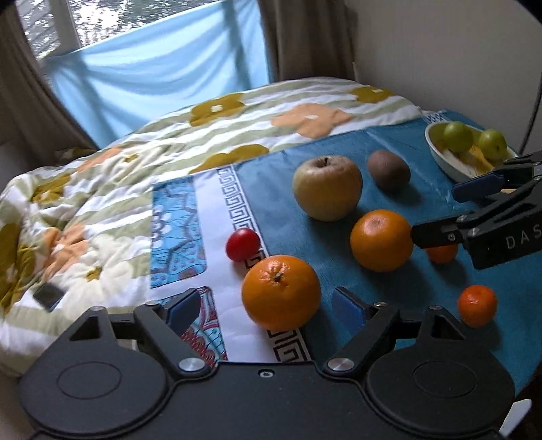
From the lens, the spot at (171, 107) is about 51.1 in away.
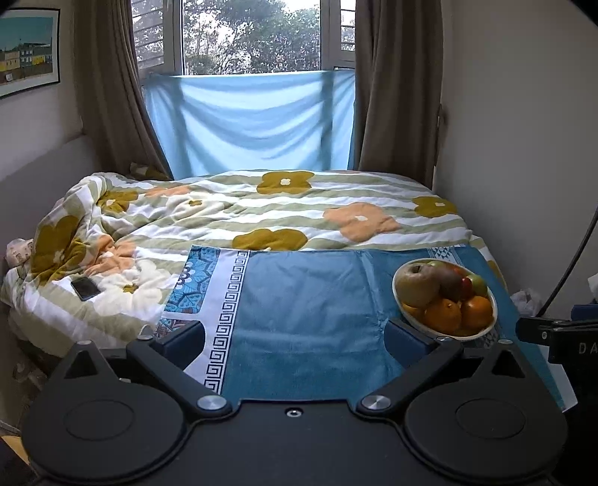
From the lens, the spot at (206, 291) is about 18.6 in away.
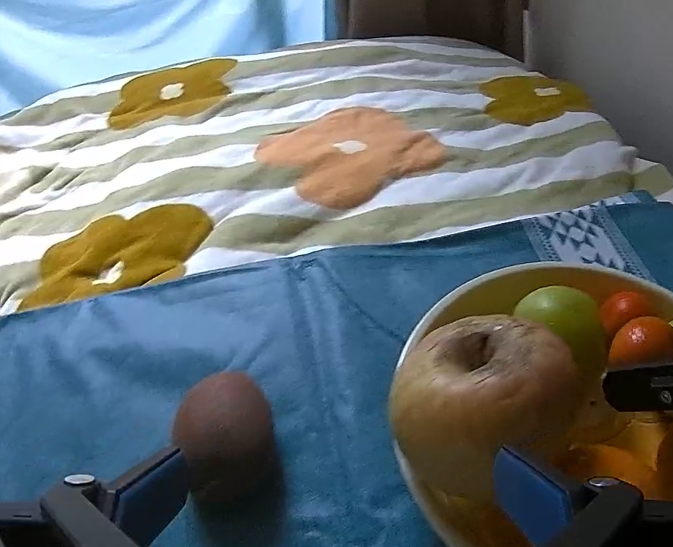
From the lens, the spot at (393, 95) is about 37.8 in away.
